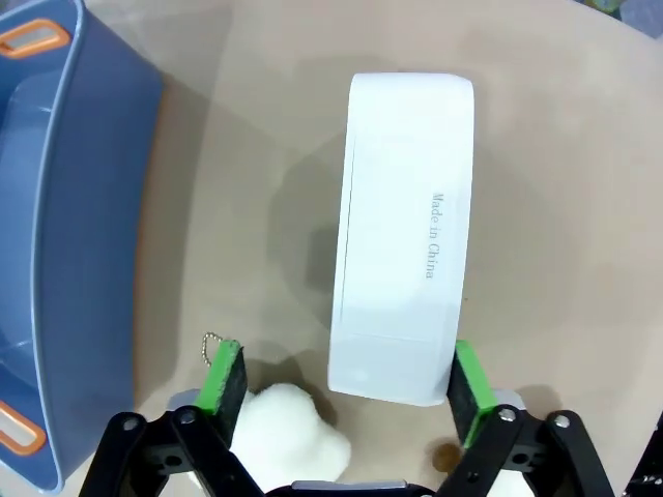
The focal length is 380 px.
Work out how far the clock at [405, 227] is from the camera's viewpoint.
12.9 cm
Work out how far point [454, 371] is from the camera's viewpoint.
13.0 cm
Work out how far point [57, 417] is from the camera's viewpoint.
14.2 cm
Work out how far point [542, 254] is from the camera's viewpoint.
18.8 cm
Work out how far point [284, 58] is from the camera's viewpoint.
20.0 cm
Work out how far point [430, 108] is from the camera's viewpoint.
12.5 cm
